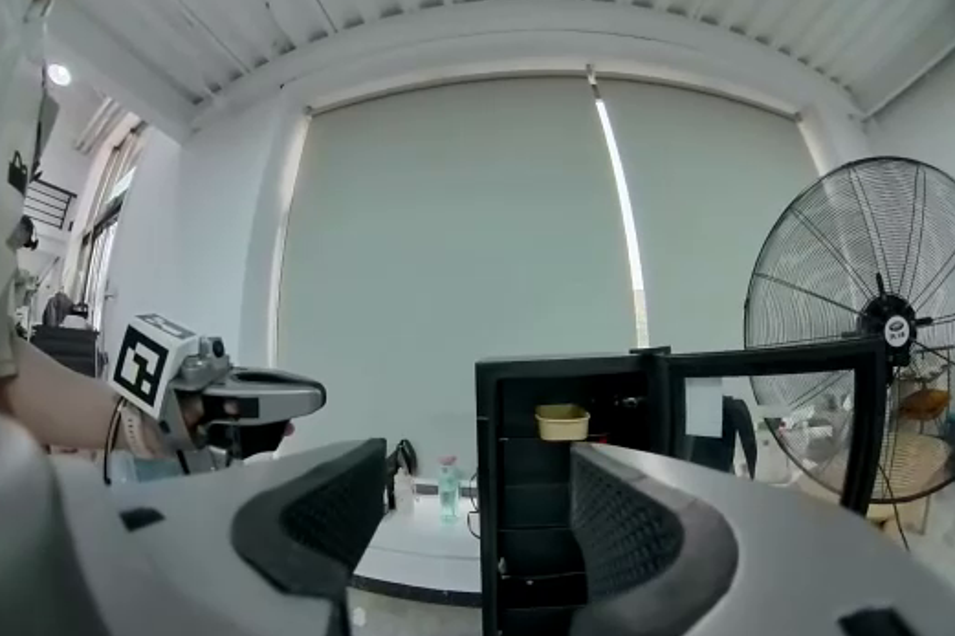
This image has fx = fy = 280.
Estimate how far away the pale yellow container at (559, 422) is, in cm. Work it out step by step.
Actual size ≈ 11.0 cm
Opposite edges: (537, 422), (589, 422)
Size in the image = 589 - 537 = 52 px
Distance from the camera = focal length · actual size / size in the image = 280 · 11.0 / 52 = 59.2 cm
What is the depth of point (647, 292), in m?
1.103
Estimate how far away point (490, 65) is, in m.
1.241
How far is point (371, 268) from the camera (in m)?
1.250
